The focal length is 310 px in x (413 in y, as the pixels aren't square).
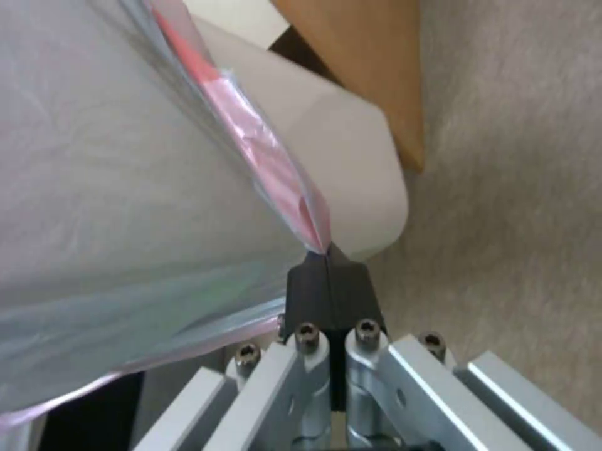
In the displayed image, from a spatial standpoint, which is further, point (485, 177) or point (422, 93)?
point (422, 93)

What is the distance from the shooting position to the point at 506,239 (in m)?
0.371

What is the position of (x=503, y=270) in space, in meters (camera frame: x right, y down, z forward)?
(0.244, 0.040, 0.366)

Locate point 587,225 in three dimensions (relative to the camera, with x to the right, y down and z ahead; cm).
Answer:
(30.3, -0.1, 32.0)

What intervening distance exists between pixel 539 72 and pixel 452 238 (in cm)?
19.3

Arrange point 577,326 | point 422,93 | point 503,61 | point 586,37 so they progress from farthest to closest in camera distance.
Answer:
point 422,93 > point 503,61 > point 586,37 > point 577,326

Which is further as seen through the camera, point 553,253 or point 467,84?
point 467,84

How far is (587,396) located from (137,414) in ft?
2.089

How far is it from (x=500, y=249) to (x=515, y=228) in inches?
1.01

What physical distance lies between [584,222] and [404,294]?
8.31 inches

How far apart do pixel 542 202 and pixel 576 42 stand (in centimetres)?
15.8

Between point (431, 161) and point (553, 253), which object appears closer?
point (553, 253)

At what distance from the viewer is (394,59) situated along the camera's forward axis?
46.7 cm

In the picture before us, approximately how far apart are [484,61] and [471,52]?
0.091ft

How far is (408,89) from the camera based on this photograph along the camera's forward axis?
48.3 cm

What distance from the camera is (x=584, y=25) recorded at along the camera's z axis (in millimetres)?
368

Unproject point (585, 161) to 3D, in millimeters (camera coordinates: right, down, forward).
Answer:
(314, -54, 334)

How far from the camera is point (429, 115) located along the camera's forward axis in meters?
0.491

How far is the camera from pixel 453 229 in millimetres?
420

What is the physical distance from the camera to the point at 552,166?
1.165 ft

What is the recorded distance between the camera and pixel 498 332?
351 mm

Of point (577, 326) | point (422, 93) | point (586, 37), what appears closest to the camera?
point (577, 326)

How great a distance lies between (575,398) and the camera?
291 mm
